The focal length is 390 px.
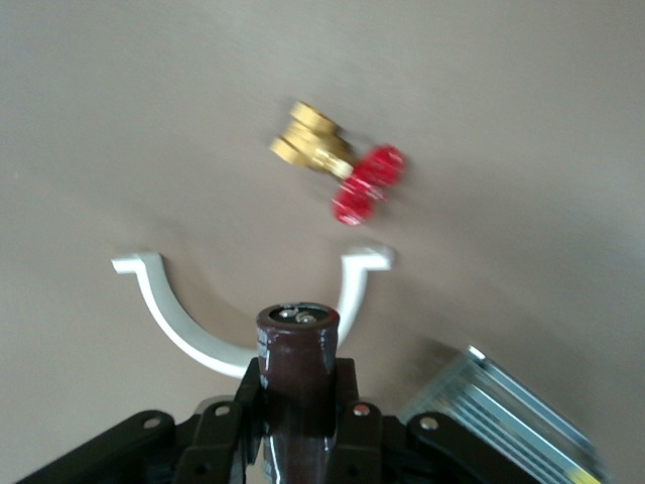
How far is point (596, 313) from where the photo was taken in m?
0.241

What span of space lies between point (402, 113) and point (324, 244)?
0.321ft

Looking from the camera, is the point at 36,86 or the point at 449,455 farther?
the point at 36,86

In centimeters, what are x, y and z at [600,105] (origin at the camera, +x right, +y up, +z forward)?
(15.0, 7.7, 21.2)

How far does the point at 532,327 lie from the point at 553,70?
0.508ft

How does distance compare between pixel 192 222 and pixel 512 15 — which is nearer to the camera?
pixel 512 15

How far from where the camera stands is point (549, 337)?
25.2 centimetres

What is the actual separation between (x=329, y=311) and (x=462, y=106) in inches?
6.13

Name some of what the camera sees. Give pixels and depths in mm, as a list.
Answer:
- electrolytic capacitor (297,349): 128 mm

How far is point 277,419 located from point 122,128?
0.241 metres

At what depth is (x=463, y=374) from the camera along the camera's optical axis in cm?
25.6

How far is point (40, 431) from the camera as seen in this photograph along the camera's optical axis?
1.257ft

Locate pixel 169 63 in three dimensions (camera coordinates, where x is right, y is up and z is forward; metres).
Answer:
(-0.104, 0.122, 0.258)

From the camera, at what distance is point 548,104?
0.712 ft

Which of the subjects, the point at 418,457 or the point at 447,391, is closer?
the point at 418,457

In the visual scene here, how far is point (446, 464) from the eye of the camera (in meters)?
0.096

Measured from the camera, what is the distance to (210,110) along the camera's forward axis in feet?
0.855

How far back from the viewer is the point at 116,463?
9.4 cm
